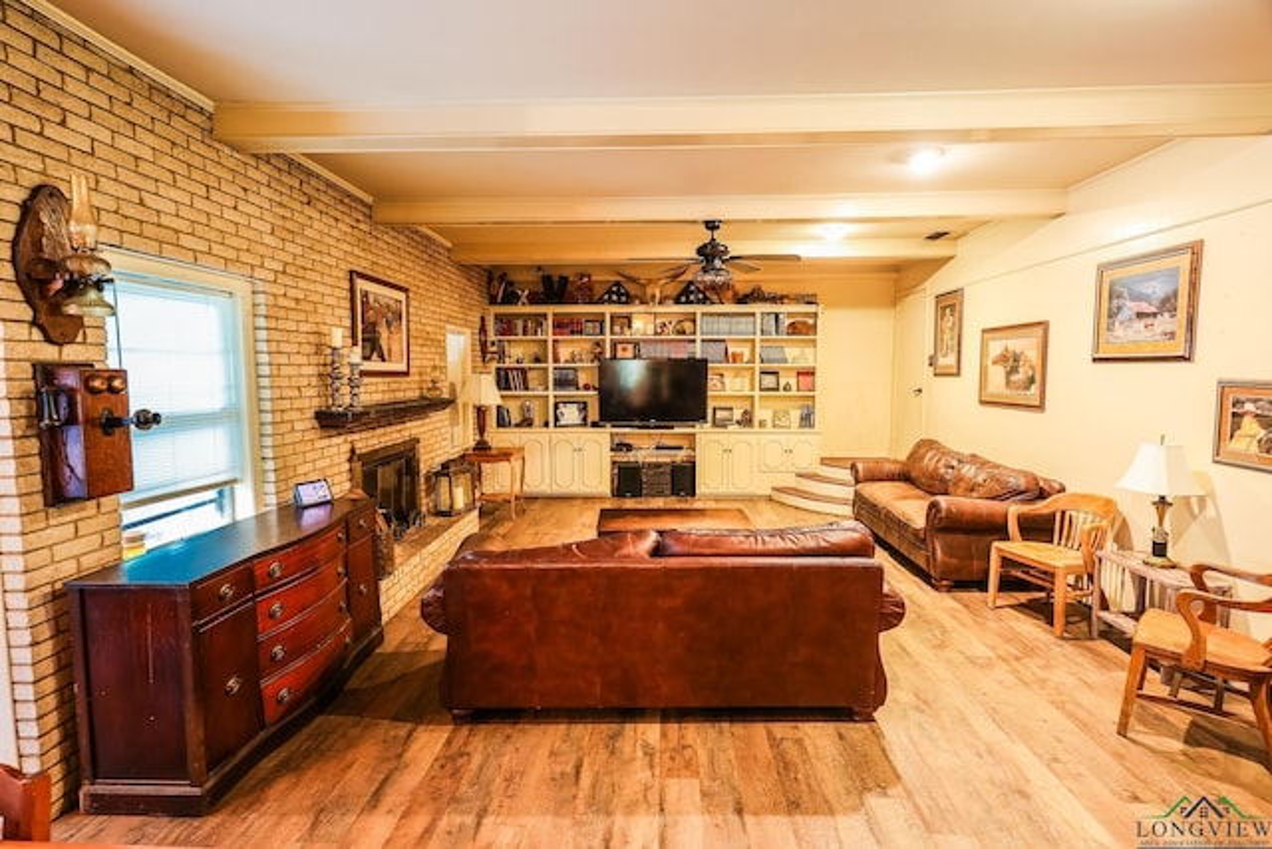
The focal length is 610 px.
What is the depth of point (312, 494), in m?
3.145
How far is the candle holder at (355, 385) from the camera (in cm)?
379.5
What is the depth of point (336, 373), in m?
3.658
